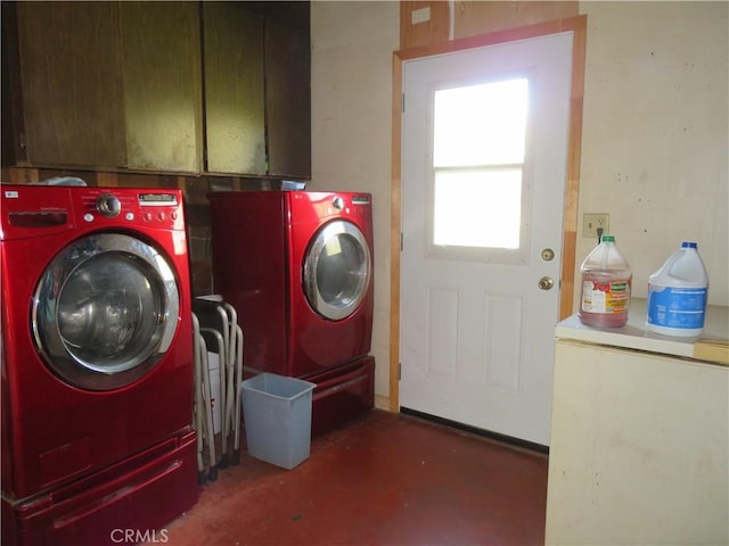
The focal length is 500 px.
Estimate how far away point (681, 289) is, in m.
1.27
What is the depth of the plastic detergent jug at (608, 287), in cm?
135.0
